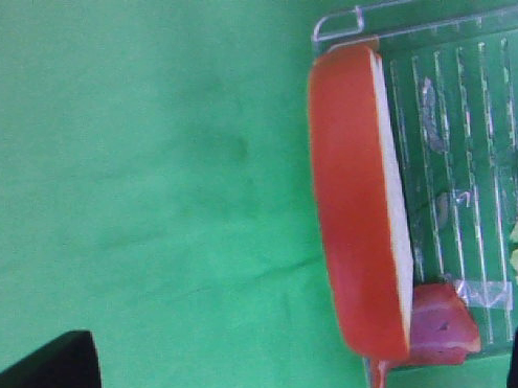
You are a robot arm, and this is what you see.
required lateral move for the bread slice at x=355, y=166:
Right.
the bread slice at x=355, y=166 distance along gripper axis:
38 mm.
